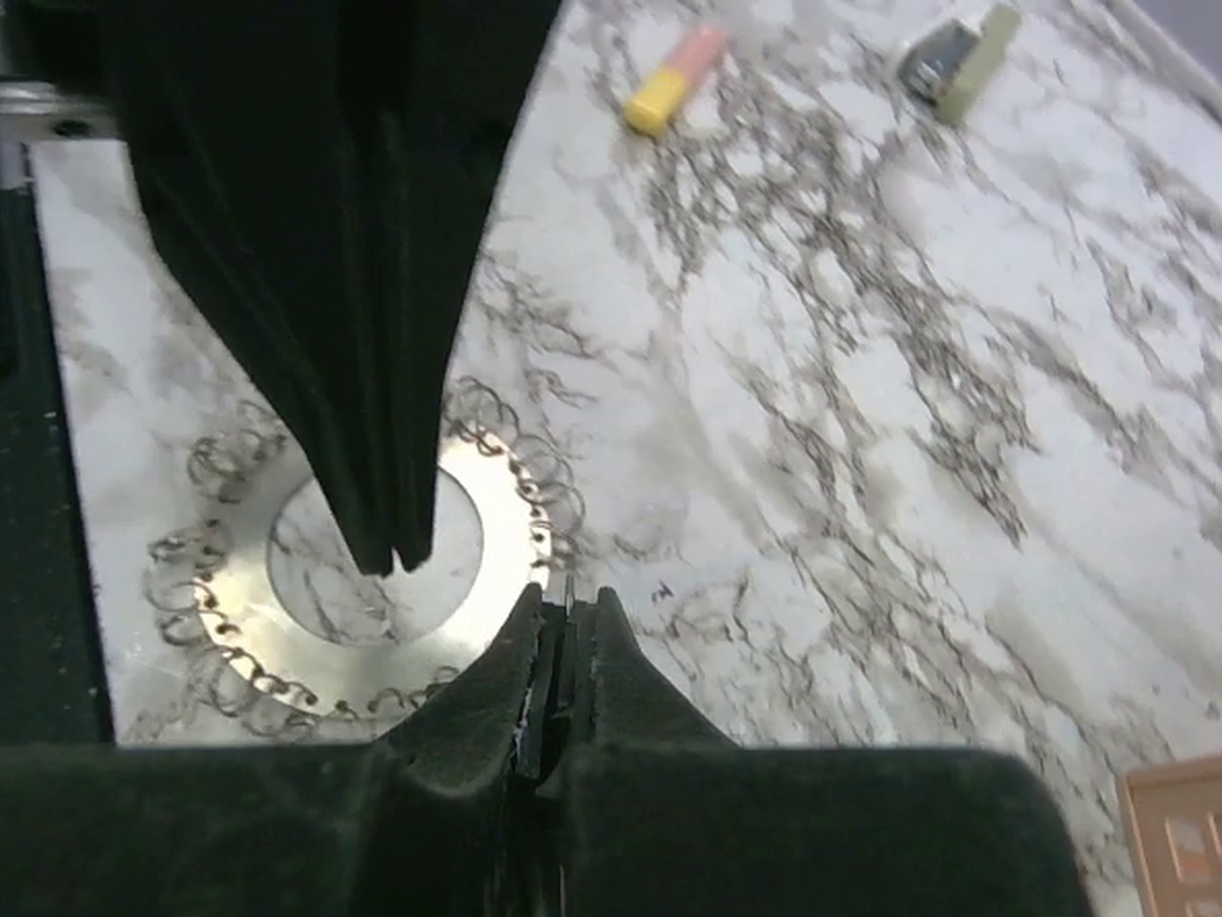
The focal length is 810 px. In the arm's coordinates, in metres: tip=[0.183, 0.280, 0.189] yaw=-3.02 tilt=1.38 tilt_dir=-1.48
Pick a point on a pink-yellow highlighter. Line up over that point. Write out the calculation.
Pink-yellow highlighter: pixel (683, 71)
Going straight down, the gripper lands at: (530, 776)
Error right in the image ≈ 0.070 m
Error up in the image ≈ 0.384 m
Image right, in the arm's axes = (cos(yaw), sin(yaw)) = (cos(-3.02), sin(-3.02)) = (-0.993, -0.121)
Image up, in the arm's axes = (-sin(yaw), cos(yaw)) = (0.121, -0.993)
Move = error right · image right + error up · image up = 0.070 · (-0.993, -0.121) + 0.384 · (0.121, -0.993) = (-0.023, -0.390) m
Goal = tip + move = (0.183, 0.280) + (-0.023, -0.390) = (0.160, -0.110) m
Length of the move = √((-0.023)² + (-0.390)²) = 0.391 m
Lined up to begin with (within 0.02 m)? 0.391 ≥ 0.02, so no
